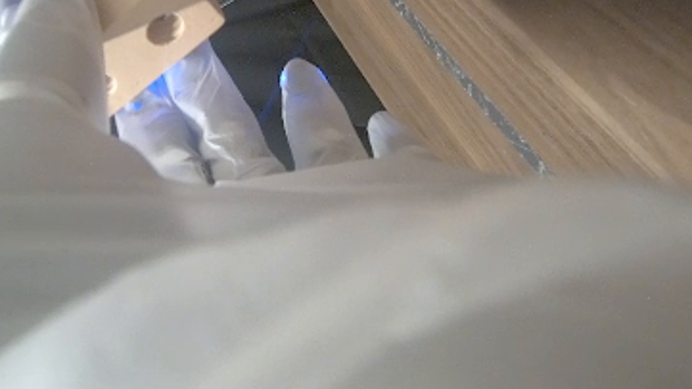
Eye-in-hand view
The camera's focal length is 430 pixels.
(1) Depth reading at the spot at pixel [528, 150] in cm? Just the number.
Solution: 27.8
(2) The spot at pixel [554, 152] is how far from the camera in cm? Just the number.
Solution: 25.1
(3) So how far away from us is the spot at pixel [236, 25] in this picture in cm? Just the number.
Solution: 71.9
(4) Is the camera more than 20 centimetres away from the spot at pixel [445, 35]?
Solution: yes
